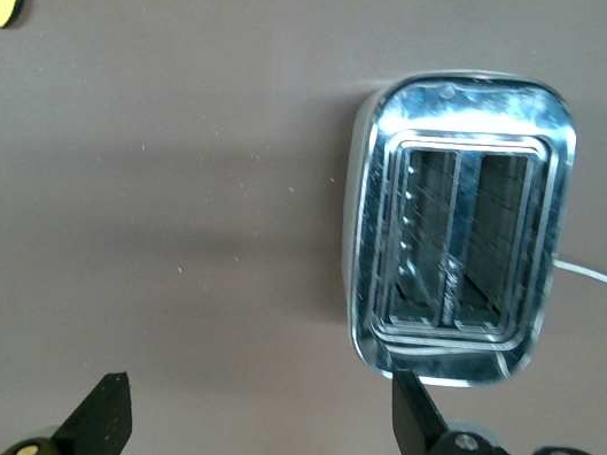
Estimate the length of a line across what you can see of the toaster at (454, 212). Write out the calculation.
Real size ≈ 24.4 cm
Opposite edges: (430, 382), (474, 73)
Size in the image = √((474 − 430)² + (382 − 73)²) = 312 px
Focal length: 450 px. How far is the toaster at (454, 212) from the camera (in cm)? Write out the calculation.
Depth = focal length × real size / size in the image = 450 × 24.4 / 312 = 35.2 cm
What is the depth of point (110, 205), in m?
0.541
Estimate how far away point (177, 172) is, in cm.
52.6
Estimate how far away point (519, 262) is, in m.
0.340
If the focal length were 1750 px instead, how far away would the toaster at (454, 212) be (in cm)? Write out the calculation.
Depth = focal length × real size / size in the image = 1750 × 24.4 / 312 = 136.9 cm
